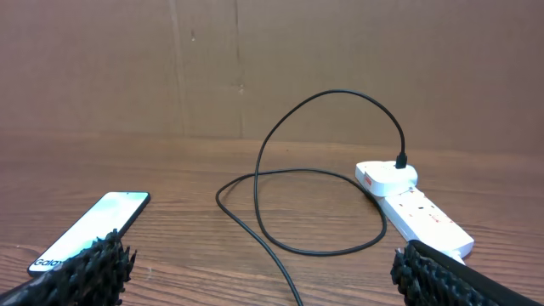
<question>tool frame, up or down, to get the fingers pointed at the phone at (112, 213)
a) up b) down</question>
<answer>b</answer>
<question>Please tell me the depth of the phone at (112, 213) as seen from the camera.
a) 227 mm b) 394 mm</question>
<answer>b</answer>
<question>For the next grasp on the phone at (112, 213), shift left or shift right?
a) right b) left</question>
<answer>b</answer>
